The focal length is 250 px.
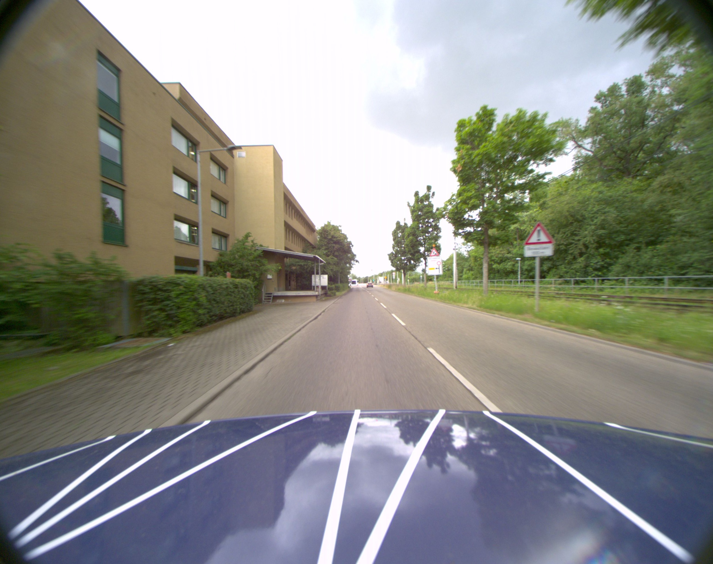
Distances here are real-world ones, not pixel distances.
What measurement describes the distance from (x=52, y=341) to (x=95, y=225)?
6.32 m

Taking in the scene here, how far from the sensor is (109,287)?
7.16 meters

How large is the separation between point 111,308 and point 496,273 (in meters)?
45.2

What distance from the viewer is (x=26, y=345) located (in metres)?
6.71

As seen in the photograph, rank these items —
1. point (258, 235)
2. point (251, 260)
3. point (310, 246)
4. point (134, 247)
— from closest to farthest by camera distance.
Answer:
point (134, 247)
point (251, 260)
point (258, 235)
point (310, 246)

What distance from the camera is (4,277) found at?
22.3 feet

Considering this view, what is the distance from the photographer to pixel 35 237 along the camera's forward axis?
834 centimetres

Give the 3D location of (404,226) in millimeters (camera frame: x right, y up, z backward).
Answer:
(7119, 8842, -38146)

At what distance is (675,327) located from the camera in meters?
5.99

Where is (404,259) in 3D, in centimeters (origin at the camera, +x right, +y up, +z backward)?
(698, 385, -3767)

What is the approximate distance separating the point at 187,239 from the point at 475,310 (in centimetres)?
1775

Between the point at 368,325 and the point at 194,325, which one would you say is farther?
the point at 368,325

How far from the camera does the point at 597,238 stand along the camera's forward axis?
22.0 m

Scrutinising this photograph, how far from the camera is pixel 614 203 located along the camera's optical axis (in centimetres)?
2485

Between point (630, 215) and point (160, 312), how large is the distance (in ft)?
108

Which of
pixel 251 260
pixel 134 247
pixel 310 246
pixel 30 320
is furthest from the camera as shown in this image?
pixel 310 246

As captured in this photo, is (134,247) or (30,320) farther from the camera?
(134,247)

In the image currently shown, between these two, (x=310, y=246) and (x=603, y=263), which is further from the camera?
(x=310, y=246)

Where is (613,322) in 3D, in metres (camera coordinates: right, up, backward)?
(6.70, -0.98, -6.55)

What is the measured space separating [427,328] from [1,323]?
42.3 ft

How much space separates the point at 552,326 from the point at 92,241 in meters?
17.0

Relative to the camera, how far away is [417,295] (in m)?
24.8

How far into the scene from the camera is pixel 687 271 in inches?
630
